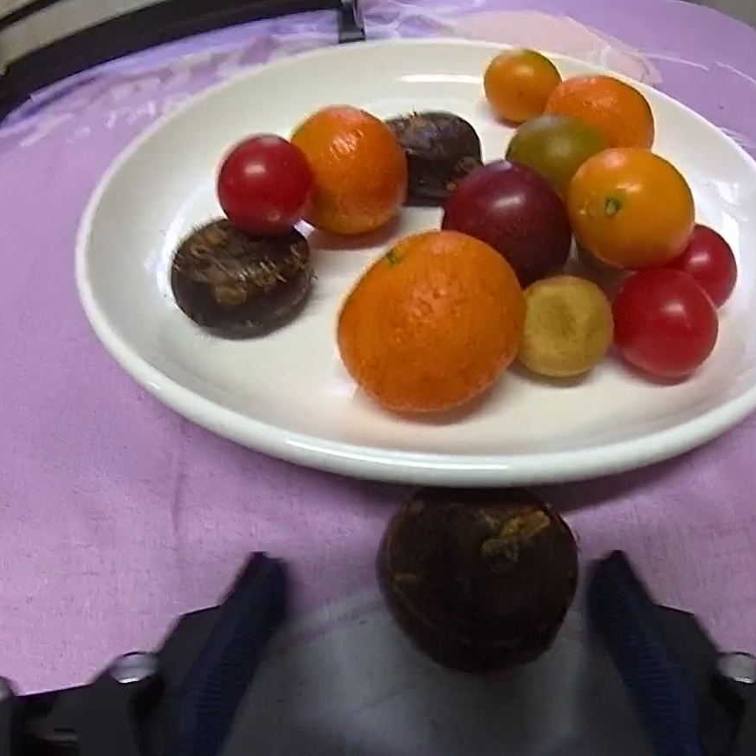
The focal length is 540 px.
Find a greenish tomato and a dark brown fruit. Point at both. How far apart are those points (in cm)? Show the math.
Greenish tomato: pixel (552, 142), depth ~ 15.8 cm
Dark brown fruit: pixel (479, 570), depth ~ 10.1 cm
Offset across the image ~ 12.7 cm
Depth offset = 15.8 - 10.1 = 5.7 cm
Straight-line distance = sqrt(offset across the image**2 + depth offset**2) = sqrt(12.7**2 + 5.7**2) = 13.9 cm
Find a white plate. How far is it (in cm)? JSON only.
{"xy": [281, 393], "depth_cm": 13.5}
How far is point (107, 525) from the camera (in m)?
0.12
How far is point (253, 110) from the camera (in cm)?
20.6
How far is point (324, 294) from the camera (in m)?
0.16
